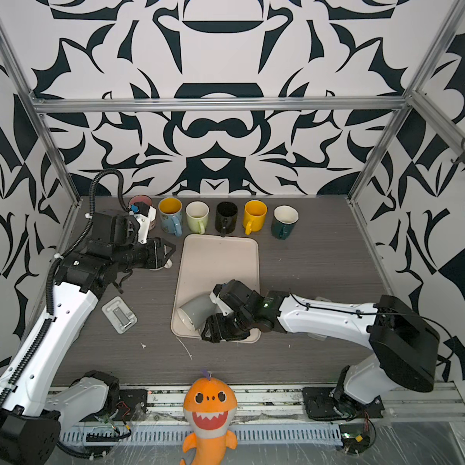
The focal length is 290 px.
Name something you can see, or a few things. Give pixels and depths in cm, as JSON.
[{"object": "blue butterfly mug", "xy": [170, 212], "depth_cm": 103.6}, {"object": "yellow mug", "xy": [254, 214], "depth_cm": 105.3}, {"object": "black mug", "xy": [226, 214], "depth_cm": 108.8}, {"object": "dark green mug", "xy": [285, 219], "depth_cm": 105.5}]
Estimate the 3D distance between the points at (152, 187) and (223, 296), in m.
0.702
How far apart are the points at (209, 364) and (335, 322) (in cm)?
43.9
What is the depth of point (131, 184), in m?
1.238
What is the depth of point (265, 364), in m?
0.819
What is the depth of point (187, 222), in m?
1.072
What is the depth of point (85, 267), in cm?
48.8
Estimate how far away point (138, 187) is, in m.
1.243
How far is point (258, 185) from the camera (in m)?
1.240
